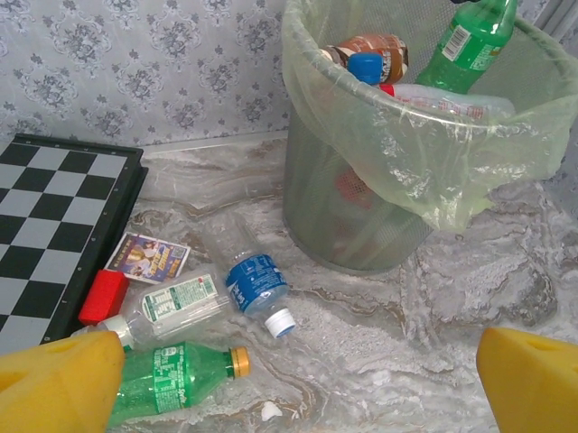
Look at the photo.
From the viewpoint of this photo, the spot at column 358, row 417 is 0.383 m away.
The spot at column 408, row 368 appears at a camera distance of 0.421 m.
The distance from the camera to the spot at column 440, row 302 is 0.479 m.
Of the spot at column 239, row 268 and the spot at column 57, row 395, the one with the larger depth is the spot at column 239, row 268.
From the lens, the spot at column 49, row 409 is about 0.068 m away.
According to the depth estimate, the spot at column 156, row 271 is 0.433 m from the camera.
